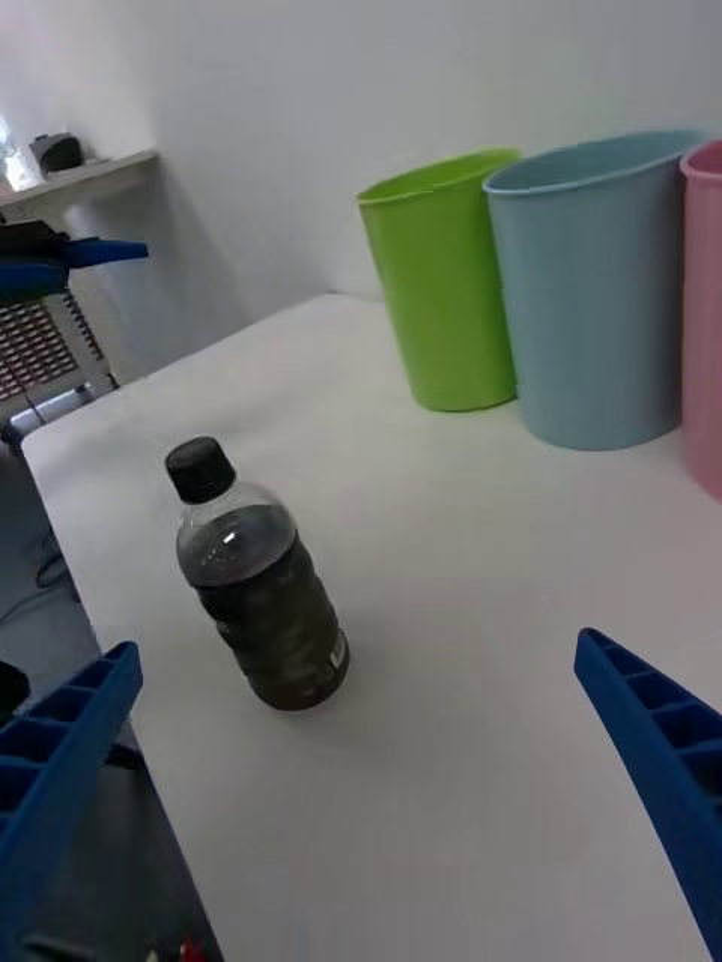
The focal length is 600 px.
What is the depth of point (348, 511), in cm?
53.5
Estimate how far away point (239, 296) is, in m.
1.46
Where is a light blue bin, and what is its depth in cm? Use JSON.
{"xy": [590, 265], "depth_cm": 42.1}
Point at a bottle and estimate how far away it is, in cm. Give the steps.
Location: (241, 556)
Opposite edges: (201, 598), (303, 547)
Apparent span = √((303 - 201)² + (598 - 547)²) = 114 px
Real span ≈ 6.2 cm
Depth = focal length × real span / apparent span = 600 × 6.2 / 114 = 32.6 cm
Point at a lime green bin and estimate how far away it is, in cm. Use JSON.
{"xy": [435, 256], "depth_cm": 53.4}
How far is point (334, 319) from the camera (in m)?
0.98
